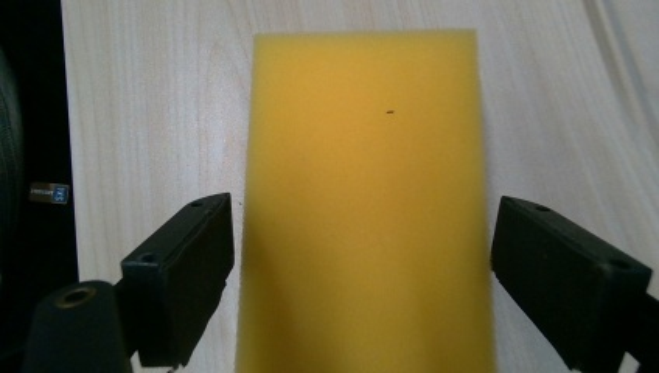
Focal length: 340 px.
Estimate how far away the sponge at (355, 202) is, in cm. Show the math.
Physical size: about 6.8 cm
Endpoints: (246, 202), (484, 202)
Apparent size = 484 - 246 = 238 px
Depth = focal length * physical size / apparent size = 340 * 6.8 / 238 = 9.7 cm
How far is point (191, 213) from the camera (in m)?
0.08
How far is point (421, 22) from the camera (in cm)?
14.0
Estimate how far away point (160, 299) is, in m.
0.06
